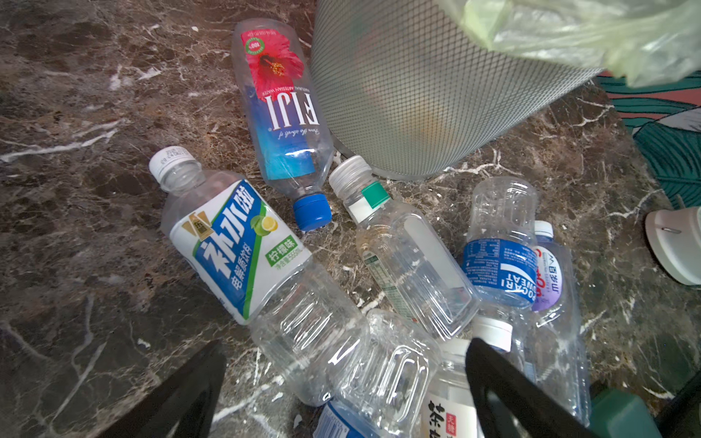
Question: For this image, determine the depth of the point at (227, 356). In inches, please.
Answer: approx. 7.5 inches

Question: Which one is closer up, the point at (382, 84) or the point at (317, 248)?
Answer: the point at (382, 84)

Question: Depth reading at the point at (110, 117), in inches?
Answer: approx. 8.5 inches

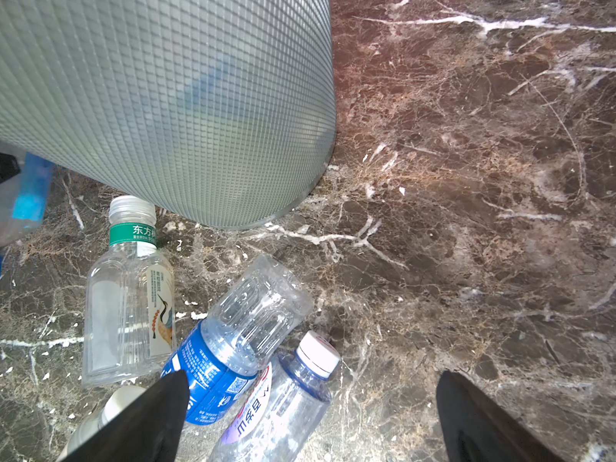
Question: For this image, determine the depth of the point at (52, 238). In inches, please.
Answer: approx. 13.1 inches

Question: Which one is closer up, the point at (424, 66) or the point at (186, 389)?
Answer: the point at (186, 389)

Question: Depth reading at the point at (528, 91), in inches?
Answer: approx. 9.9 inches

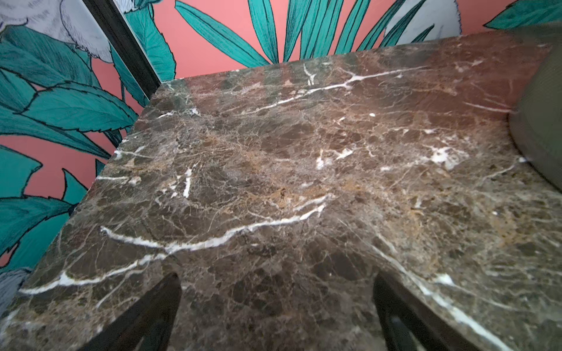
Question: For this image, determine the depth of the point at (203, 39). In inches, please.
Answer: approx. 14.8 inches

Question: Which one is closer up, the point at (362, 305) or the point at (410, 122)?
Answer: the point at (362, 305)

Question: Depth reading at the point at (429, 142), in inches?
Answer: approx. 8.2 inches

